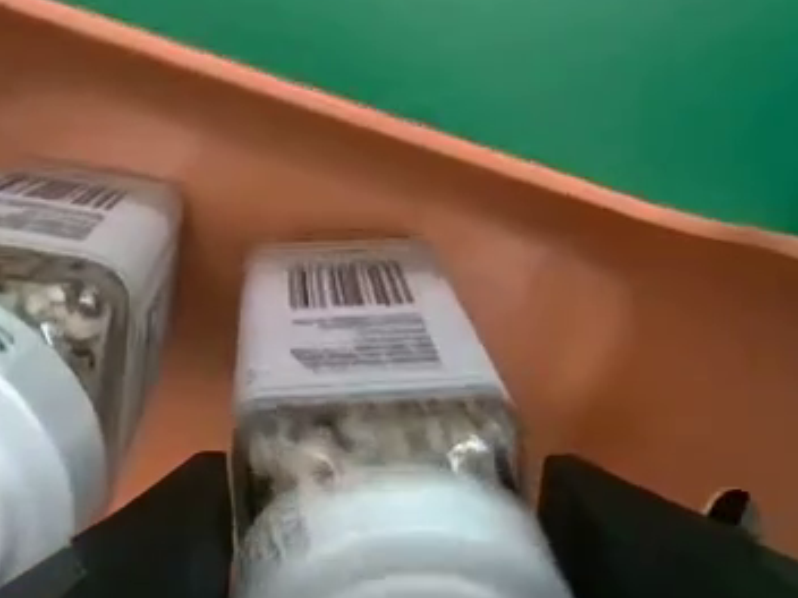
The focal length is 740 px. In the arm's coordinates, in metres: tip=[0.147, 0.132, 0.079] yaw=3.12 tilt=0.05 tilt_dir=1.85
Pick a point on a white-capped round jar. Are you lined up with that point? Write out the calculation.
White-capped round jar: pixel (368, 377)
Spot straight below the gripper: (392, 480)
Error right in the picture ≈ -0.004 m
Error up in the picture ≈ 0.018 m
Picture right, in the arm's axes = (cos(yaw), sin(yaw)) = (cos(3.12), sin(3.12)) = (-1.000, 0.022)
Picture up, in the arm's axes = (-sin(yaw), cos(yaw)) = (-0.022, -1.000)
Move = error right × picture right + error up × picture up = -0.004 × (-1.000, 0.022) + 0.018 × (-0.022, -1.000) = (0.004, -0.018) m
Goal = tip + move = (0.147, 0.132) + (0.004, -0.018) = (0.151, 0.114) m
Length of the move = √(0.004² + (-0.018)²) = 0.018 m
Lined up (within 0.02 m)? 0.018 < 0.02, so yes
